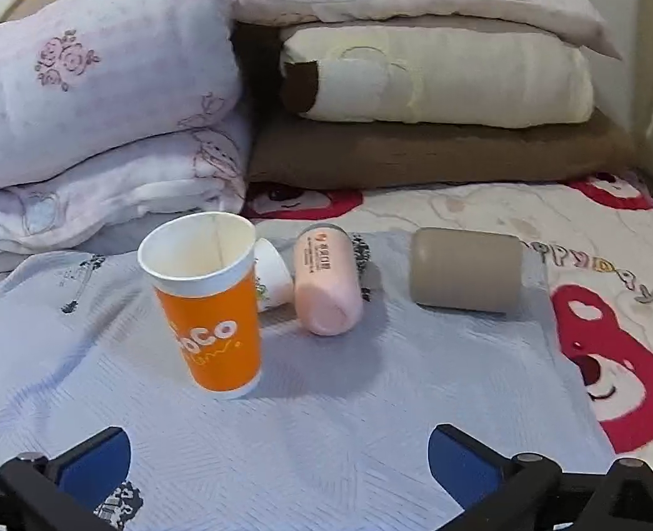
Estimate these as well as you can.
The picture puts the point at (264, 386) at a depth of 38 cm.
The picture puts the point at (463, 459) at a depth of 11 cm.
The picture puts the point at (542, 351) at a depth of 40 cm.
